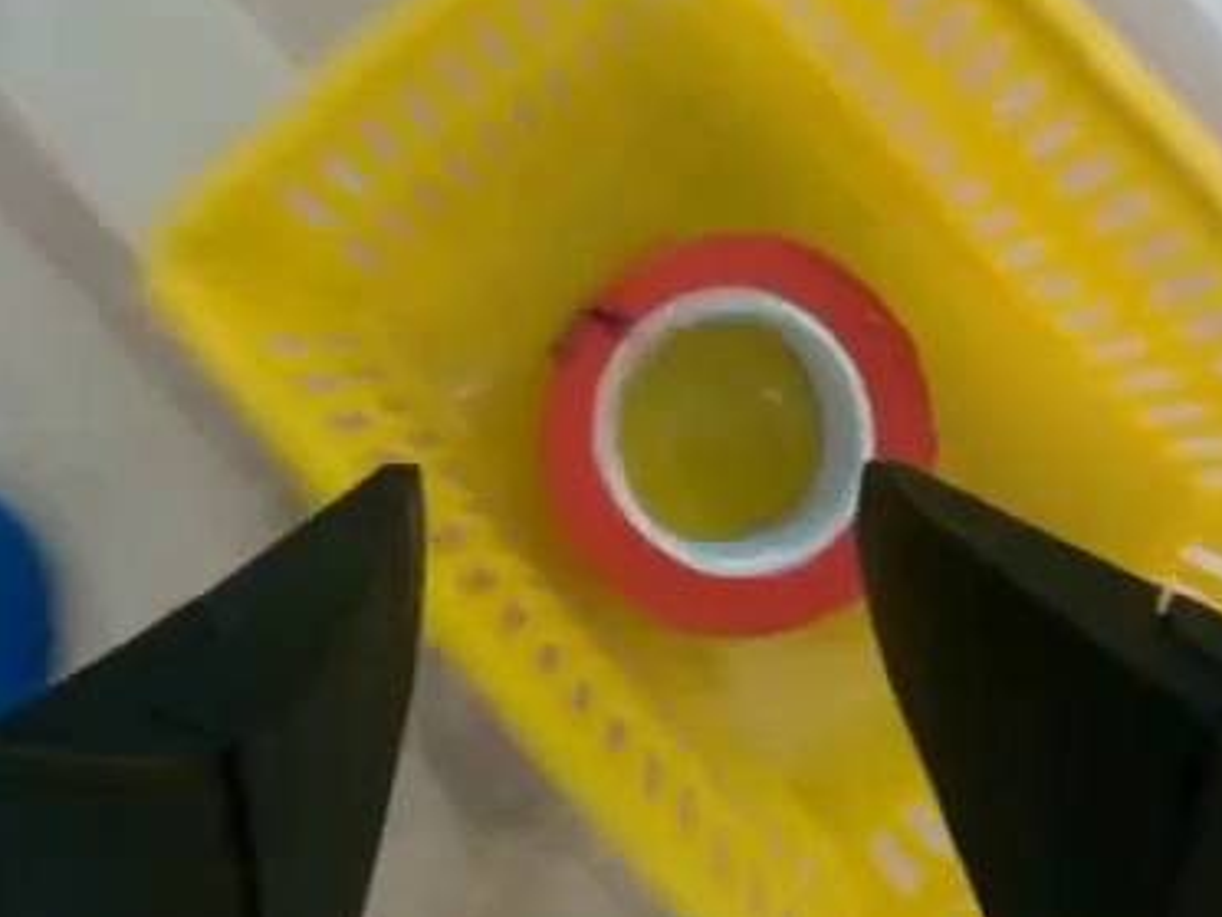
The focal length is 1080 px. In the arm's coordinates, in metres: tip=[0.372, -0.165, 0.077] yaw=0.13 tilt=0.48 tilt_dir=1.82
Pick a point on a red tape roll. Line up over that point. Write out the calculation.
Red tape roll: pixel (737, 425)
Going straight down, the gripper lands at: (657, 502)
Gap right in the picture ≈ 0.014 m
Gap up in the picture ≈ 0.013 m
Picture right, in the arm's axes = (cos(yaw), sin(yaw)) = (cos(0.13), sin(0.13)) = (0.992, 0.130)
Picture up, in the arm's axes = (-sin(yaw), cos(yaw)) = (-0.130, 0.992)
Move = gap right * picture right + gap up * picture up = 0.014 * (0.992, 0.130) + 0.013 * (-0.130, 0.992) = (0.012, 0.015) m
Target = tip + move = (0.372, -0.165) + (0.012, 0.015) = (0.384, -0.150) m
Length of the move = sqrt(0.012^2 + 0.015^2) = 0.019 m
Lined up before the move (within 0.02 m)? 0.019 < 0.02, so yes
